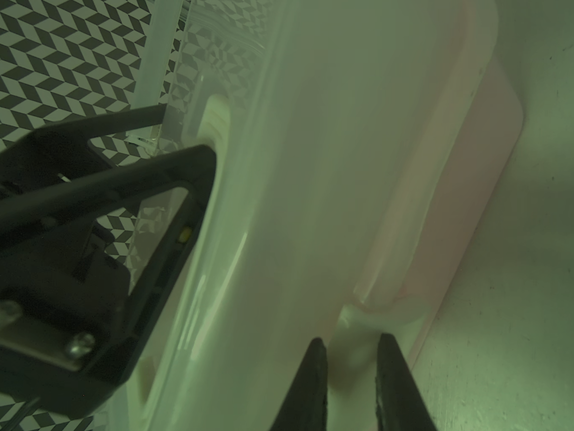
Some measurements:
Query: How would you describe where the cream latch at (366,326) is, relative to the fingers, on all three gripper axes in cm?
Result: 0.8 cm right, 1.5 cm up, 0.3 cm back
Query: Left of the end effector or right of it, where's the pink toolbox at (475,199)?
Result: Right
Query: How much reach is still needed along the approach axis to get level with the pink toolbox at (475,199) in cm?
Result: 6.2 cm
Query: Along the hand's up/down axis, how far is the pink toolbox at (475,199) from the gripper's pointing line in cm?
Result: 1.9 cm up
